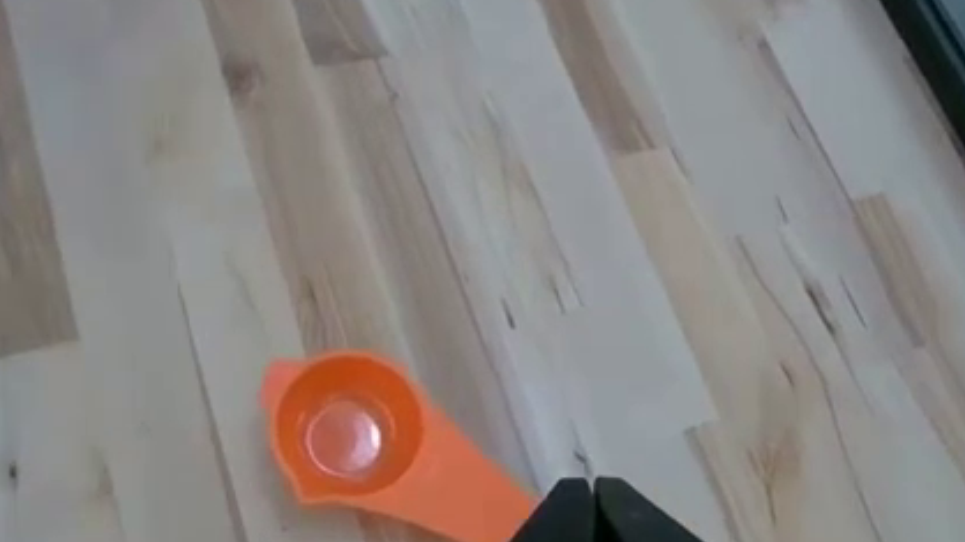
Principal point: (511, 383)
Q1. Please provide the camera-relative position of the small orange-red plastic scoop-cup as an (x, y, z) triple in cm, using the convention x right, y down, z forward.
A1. (-6.1, 2.9, 31.3)

